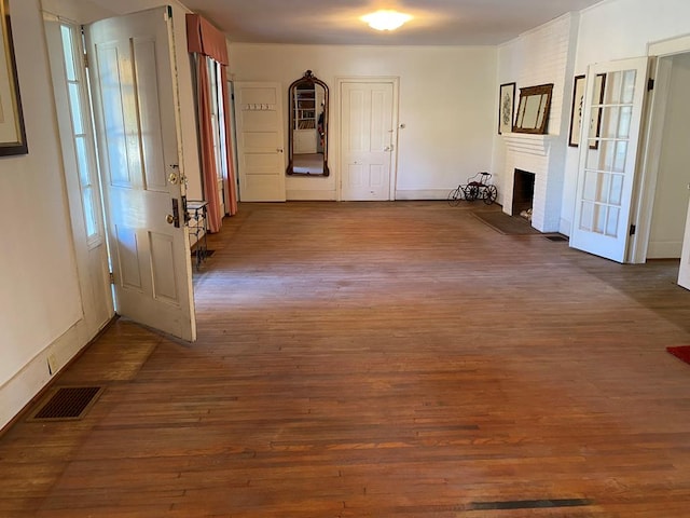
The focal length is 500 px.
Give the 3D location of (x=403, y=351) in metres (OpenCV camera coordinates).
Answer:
(0.41, 0.64, 3.45)

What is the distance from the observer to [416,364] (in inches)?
128

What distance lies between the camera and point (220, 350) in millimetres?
3453

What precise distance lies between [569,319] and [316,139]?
650 centimetres

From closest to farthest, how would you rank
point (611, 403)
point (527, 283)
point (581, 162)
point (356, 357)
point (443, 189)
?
1. point (611, 403)
2. point (356, 357)
3. point (527, 283)
4. point (581, 162)
5. point (443, 189)

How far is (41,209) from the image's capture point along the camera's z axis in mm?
2930

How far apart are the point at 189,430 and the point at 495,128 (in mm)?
8467

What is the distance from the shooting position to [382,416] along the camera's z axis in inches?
106

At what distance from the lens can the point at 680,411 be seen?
2.72 metres

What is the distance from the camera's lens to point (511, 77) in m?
8.55

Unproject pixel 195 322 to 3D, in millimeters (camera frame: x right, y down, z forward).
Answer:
(-1148, 485, 3840)

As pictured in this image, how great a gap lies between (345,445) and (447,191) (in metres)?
7.89

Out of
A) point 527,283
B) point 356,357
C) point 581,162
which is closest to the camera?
point 356,357

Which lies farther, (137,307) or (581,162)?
(581,162)

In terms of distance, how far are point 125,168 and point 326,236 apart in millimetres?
3520

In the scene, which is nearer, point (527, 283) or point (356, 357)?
point (356, 357)

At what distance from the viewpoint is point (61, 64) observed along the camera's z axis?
319cm

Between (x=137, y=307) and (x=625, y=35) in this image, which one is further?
(x=625, y=35)

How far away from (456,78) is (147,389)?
8198mm

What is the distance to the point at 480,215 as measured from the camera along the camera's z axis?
8.23 metres

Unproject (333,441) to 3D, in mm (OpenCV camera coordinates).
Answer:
(-56, 903, 2469)

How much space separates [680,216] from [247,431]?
5255mm

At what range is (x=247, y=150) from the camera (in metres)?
9.20
